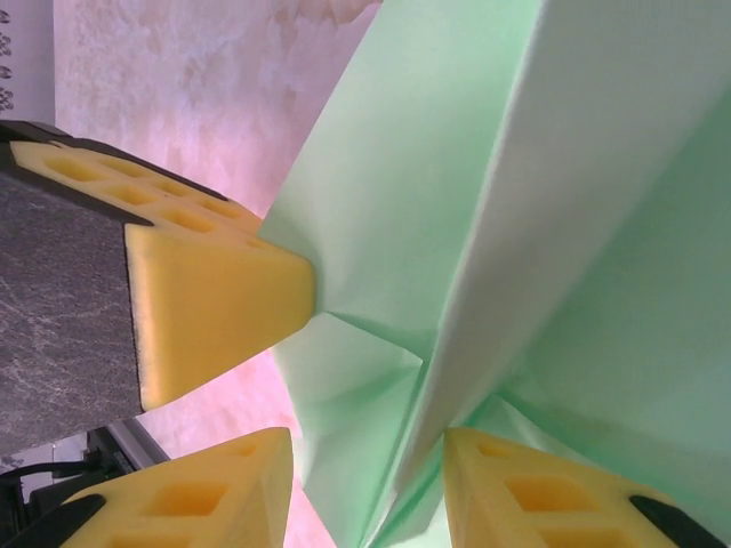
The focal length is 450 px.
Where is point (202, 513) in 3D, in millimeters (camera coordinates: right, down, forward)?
(-26, 38, 72)

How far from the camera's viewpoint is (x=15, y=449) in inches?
2.88

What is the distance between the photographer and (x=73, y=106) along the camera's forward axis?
1.492ft

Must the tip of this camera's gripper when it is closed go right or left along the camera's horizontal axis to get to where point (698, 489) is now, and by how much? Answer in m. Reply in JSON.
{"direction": "right", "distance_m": 0.074}

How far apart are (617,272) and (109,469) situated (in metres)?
0.419

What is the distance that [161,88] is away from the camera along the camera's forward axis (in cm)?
29.7

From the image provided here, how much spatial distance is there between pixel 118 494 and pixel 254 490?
0.063 ft

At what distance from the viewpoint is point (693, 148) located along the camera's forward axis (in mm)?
98

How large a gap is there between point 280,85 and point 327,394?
0.153 meters

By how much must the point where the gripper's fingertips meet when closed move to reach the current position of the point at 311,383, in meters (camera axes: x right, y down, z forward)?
(-0.014, -0.010, 0.015)

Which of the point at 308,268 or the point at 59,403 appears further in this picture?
the point at 308,268

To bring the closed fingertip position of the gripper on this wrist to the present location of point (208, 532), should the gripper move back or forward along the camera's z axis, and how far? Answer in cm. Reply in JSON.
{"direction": "back", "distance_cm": 3.8}

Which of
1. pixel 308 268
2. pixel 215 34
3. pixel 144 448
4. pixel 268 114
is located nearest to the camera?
pixel 308 268

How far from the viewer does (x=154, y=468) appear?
0.072 m

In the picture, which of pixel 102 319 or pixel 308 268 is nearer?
pixel 102 319

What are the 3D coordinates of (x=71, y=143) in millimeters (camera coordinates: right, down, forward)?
(-65, -30, 98)

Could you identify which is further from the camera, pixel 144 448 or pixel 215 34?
pixel 144 448

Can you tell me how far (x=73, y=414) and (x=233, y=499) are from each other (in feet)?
0.105

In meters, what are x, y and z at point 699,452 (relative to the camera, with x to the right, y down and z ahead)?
(0.075, 0.039, 0.100)

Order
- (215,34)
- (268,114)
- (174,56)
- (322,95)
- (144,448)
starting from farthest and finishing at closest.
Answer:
(144,448), (174,56), (215,34), (268,114), (322,95)

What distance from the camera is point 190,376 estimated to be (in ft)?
0.253

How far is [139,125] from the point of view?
32.9 centimetres

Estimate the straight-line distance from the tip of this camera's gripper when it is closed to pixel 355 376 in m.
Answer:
0.017

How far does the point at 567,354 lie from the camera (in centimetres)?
11.9

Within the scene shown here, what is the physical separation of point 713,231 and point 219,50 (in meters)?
0.239

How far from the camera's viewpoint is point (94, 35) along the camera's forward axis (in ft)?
1.294

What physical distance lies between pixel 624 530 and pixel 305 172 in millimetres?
79
